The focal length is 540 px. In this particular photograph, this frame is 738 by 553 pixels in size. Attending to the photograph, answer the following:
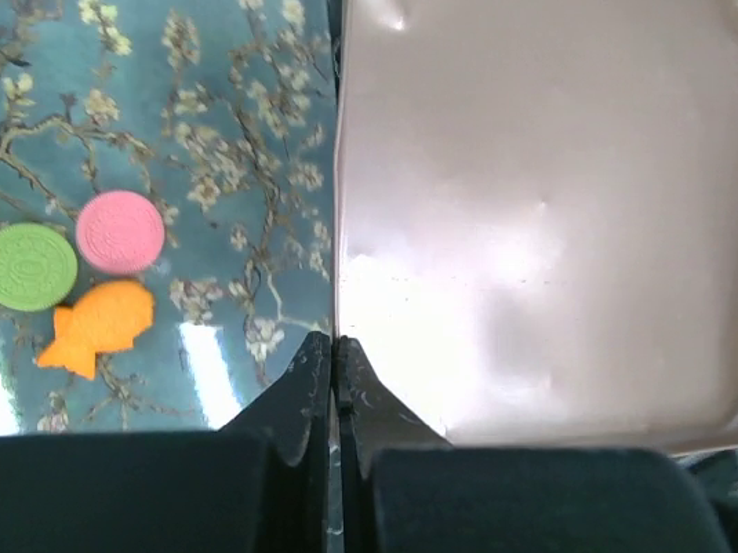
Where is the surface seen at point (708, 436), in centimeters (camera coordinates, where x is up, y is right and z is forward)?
(-6.1, 12.9, 20.8)

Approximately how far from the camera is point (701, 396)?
0.209m

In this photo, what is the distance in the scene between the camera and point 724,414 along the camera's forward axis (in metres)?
0.212

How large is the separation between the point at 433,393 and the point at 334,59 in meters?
0.254

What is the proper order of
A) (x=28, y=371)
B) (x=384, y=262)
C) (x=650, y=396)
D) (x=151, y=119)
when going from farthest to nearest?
(x=151, y=119) > (x=28, y=371) > (x=650, y=396) > (x=384, y=262)

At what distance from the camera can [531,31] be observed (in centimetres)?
17.7

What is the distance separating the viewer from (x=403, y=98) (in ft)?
0.527

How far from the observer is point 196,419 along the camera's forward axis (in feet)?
1.009

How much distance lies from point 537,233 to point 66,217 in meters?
0.233

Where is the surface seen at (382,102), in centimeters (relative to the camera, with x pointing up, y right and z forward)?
(5.1, 0.4, 15.8)

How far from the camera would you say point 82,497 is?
31 mm

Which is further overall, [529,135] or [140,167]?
[140,167]

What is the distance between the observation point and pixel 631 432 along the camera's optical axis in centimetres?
19.6

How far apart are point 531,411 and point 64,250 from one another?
23.4 cm

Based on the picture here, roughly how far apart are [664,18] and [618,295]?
10.3 centimetres

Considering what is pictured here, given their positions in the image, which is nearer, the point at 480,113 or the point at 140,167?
the point at 480,113

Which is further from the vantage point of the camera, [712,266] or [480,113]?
[712,266]

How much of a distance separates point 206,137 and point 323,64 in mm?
90

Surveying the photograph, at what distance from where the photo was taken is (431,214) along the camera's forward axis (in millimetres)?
165

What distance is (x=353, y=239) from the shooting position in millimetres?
156

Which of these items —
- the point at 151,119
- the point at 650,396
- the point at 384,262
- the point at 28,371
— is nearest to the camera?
the point at 384,262

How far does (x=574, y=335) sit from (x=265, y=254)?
19.3 cm

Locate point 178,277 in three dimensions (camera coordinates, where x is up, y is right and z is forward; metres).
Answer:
(-0.001, -0.108, 0.300)
